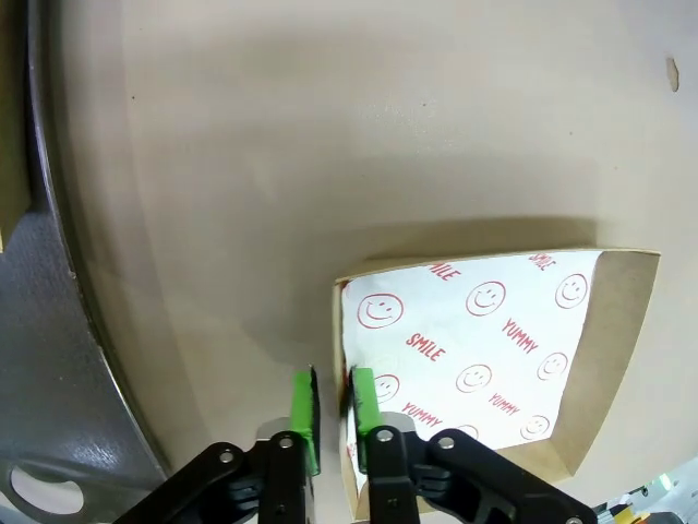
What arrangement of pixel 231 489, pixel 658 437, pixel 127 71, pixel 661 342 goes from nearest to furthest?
pixel 231 489 < pixel 127 71 < pixel 661 342 < pixel 658 437

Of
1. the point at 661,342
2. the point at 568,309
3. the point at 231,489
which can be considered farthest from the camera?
the point at 661,342

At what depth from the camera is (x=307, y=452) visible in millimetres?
98

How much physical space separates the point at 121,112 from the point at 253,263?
3.11 inches

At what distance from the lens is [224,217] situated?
0.472 feet

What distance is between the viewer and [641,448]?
0.243m

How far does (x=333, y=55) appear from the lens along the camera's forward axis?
0.122m

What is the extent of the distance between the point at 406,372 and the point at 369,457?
0.276ft

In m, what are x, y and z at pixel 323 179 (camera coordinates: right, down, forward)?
(-0.007, -0.033, 0.141)

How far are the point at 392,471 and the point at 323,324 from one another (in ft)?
0.285

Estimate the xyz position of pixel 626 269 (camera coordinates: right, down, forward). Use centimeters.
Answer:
(12.6, 0.0, 14.4)

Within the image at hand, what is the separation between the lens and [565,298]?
0.163 metres

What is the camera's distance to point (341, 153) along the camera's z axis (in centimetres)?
13.7

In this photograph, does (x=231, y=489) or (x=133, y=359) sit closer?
(x=231, y=489)

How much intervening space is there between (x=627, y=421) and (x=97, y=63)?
37.2 centimetres

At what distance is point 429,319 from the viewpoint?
0.530ft

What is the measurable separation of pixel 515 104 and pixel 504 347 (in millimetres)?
107

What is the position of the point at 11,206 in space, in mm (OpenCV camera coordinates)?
(-122, -23, 108)

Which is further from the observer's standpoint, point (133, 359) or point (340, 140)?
point (133, 359)

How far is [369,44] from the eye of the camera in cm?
12.1

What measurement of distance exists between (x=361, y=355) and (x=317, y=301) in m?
0.030

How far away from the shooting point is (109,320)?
15.9 cm

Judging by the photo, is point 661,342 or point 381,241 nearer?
point 381,241
